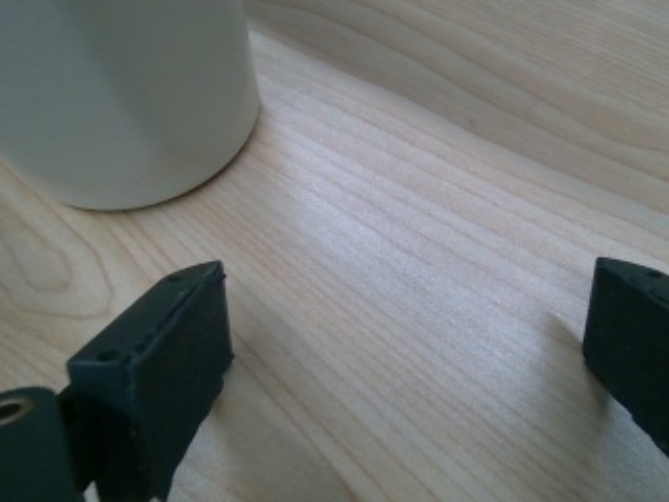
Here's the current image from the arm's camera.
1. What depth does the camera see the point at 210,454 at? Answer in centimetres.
The camera is 9.4cm from the point at 210,454.
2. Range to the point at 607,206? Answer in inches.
Looks like 4.6in.
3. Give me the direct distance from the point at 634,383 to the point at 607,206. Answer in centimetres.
roughly 6.1cm
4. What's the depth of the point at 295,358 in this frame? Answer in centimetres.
Approximately 10.2cm.
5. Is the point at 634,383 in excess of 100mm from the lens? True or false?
False.
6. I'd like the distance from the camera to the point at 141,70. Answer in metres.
I'd estimate 0.091m.
